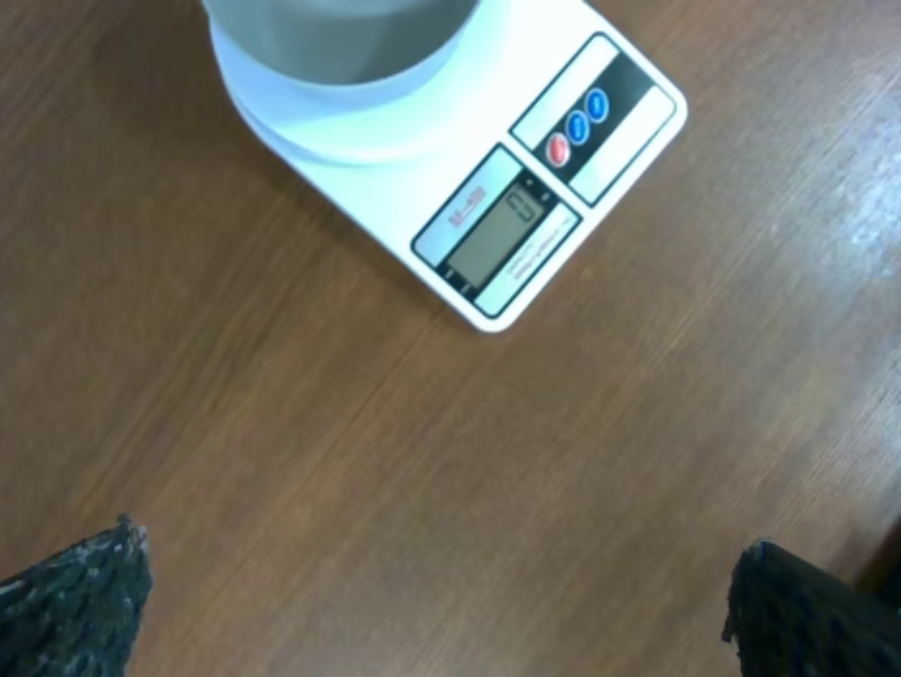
### For alignment with the scale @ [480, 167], how should the TCP move sideways and vertically in the tool frame in cm?
Correction is 1.5 cm right and 1.8 cm up.

### Please estimate how far the scale lies ahead of the gripper tips along its pointing axis. (in cm)
Around 23.9 cm forward.

